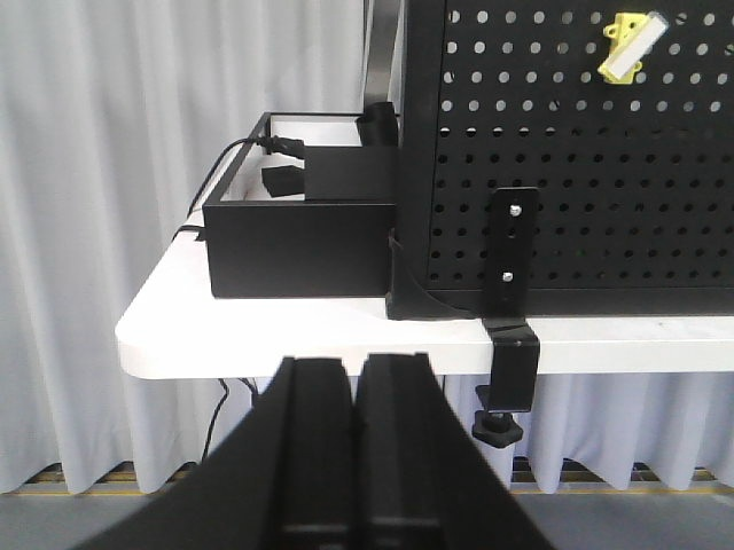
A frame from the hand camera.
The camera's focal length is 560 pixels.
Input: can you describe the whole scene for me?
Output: a white tabletop holds an open black box with some dark items and a cable, next to a black pegboard held on by a black clamp. a yellow piece with a white part is attached near the top of the board. a light grey curtain hangs behind it all, and a dark gripper reaches in from the bottom.
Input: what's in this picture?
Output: a white table with a black box and a black pegboard on it, in front of a pale curtain, with dark gripper fingers at the bottom of the view.
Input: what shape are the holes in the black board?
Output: small and round
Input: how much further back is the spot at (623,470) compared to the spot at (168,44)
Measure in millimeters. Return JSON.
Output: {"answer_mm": 335}
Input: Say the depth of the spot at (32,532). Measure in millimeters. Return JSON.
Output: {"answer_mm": 1252}
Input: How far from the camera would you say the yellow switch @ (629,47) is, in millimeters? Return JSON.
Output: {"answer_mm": 308}
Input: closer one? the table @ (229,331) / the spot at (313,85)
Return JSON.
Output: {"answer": "table @ (229,331)"}
